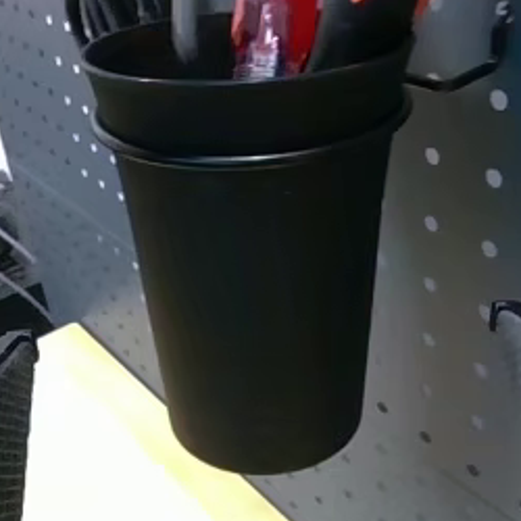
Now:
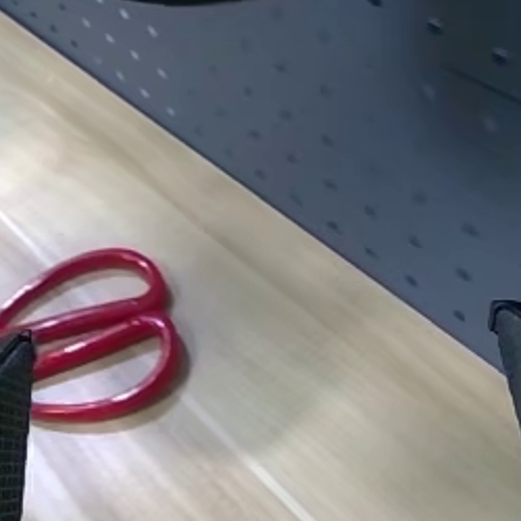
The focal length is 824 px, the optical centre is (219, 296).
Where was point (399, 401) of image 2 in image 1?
out of view
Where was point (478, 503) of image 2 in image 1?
out of view
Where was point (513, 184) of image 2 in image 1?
out of view
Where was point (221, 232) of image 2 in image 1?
out of view
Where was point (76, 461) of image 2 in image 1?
out of view
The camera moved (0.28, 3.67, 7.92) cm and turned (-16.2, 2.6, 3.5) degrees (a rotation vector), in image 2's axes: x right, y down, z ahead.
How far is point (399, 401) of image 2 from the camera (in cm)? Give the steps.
Same point in image 1: out of view, so can't triangulate
Depth by eye ≈ 30.4 cm
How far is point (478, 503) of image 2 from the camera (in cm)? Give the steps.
Same point in image 1: out of view, so can't triangulate
Depth by eye ≈ 27.7 cm
